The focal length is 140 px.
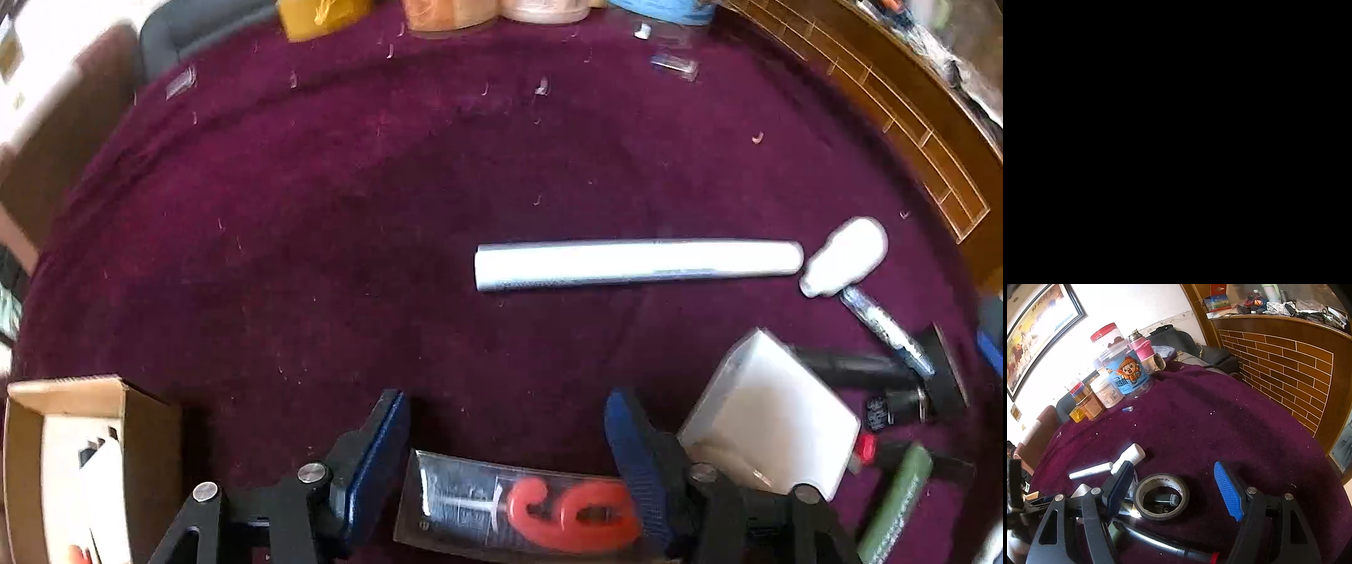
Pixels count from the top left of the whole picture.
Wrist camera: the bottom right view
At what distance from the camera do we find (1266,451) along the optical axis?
0.437 ft

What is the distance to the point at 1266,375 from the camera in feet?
2.301

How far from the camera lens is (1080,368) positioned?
1.258m

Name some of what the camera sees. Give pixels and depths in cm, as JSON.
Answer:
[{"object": "black tape roll", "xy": [1161, 495], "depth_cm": 13.7}, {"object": "dark pen", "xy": [1167, 544], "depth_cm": 9.3}]

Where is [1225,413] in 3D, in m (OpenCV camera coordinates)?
(0.069, -0.015, 0.198)

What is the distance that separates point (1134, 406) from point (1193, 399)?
16.1 centimetres

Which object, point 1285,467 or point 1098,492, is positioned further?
point 1285,467

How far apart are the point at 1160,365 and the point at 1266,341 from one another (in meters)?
0.593

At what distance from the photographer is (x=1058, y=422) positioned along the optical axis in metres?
1.281

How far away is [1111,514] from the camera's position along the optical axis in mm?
60

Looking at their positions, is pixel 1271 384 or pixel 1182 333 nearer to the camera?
pixel 1271 384

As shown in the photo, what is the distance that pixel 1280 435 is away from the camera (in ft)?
0.421

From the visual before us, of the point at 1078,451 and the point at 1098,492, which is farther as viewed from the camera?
the point at 1078,451

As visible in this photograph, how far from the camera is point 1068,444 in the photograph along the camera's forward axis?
1.213ft

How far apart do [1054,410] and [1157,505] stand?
2.045 meters

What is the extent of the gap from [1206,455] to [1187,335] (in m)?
1.485

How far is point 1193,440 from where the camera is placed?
195 mm

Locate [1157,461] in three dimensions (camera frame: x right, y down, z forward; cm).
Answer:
(-3.1, 5.2, 19.2)
